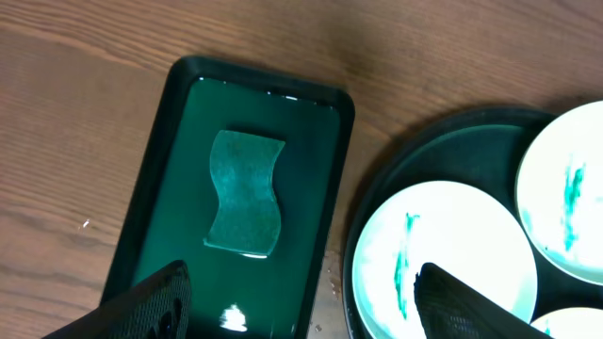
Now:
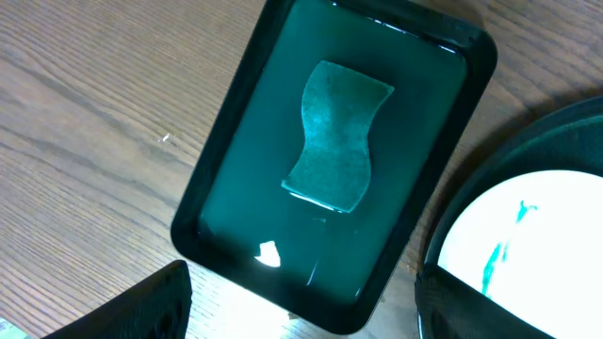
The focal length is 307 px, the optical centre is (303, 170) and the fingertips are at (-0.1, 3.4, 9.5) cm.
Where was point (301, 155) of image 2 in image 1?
[217, 213]
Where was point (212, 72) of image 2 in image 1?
[125, 156]
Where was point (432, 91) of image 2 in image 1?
[318, 139]
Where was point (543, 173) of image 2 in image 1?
[416, 187]
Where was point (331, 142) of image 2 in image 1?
[241, 197]
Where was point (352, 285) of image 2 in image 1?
[288, 322]
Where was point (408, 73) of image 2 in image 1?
[295, 128]
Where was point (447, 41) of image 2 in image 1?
[319, 99]
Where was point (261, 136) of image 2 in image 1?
[179, 203]
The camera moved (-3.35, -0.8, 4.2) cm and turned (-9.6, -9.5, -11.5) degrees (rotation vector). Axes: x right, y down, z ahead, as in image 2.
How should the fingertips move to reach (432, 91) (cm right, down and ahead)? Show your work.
Same point in image 1: (318, 139)
Lens distortion: small
Corrected for the turn = (318, 139) rotated by (9.6, 9.5, 11.5) degrees = (383, 94)
Shift in x = 383 − 432 = -49 px
Pixels from centre = 383 − 303 = 80 px
Depth = (focal length × move right − pixels from centre × move ahead) / shift = (307 × (-3.35) − 80 × 4.2) / (-49) = (-1028.45 − 336) / (-49) = -1364.45 / (-49) = 27.8 cm
Right of the camera = (x − centre x) × depth / focal length = (432 − 303) × 27.8 / 307 = 11.7 cm
Down from the camera = (y − centre y) × depth / focal length = (91 − 170) × 27.8 / 307 = -7.2 cm
Offset = (right, down, depth) − fingertips = (11.7, -7.2, 27.8) − (-0.1, 3.4, 9.5) = (11.8, -10.6, 18.3) cm
If I closed now, would that point be between the fingertips? no
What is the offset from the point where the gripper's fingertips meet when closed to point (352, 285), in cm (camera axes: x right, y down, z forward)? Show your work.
Same point in image 1: (288, 322)
Lens distortion: small
Corrected for the turn = (288, 322) rotated by (9.6, 9.5, 11.5) degrees = (315, 262)
Shift in x = 315 − 352 = -37 px
Pixels from centre = 315 − 303 = 12 px
Depth = (focal length × move right − pixels from centre × move ahead) / shift = (307 × (-3.35) − 12 × 4.2) / (-37) = (-1028.45 − 50.4) / (-37) = -1078.85 / (-37) = 29.2 cm
Right of the camera = (x − centre x) × depth / focal length = (352 − 303) × 29.2 / 307 = 4.7 cm
Down from the camera = (y − centre y) × depth / focal length = (285 − 170) × 29.2 / 307 = 10.9 cm
Offset = (right, down, depth) − fingertips = (4.7, 10.9, 29.2) − (-0.1, 3.4, 9.5) = (4.8, 7.5, 19.7) cm
If I closed now, would that point be between the fingertips? no
